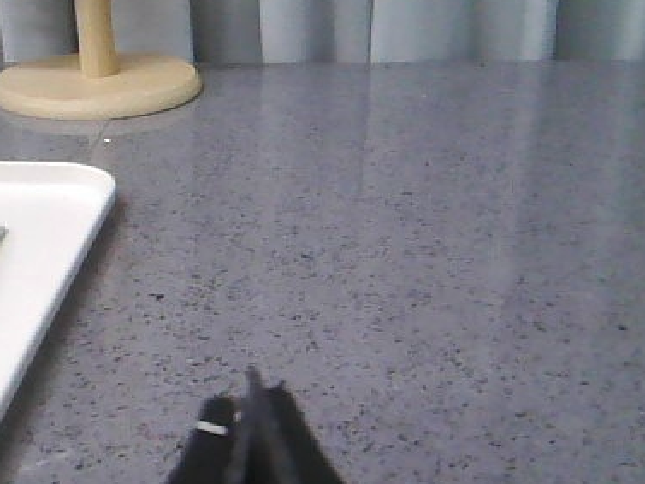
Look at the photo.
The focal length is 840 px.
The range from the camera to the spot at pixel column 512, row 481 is 9.7 in.
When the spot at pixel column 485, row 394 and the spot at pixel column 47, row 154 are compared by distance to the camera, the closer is the spot at pixel column 485, row 394.
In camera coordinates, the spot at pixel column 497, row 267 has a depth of 14.4 in.
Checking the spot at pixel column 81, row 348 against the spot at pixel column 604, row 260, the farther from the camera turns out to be the spot at pixel column 604, row 260.
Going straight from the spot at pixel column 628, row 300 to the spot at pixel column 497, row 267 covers 2.0 in.
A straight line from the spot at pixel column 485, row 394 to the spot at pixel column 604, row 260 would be 4.7 in long.
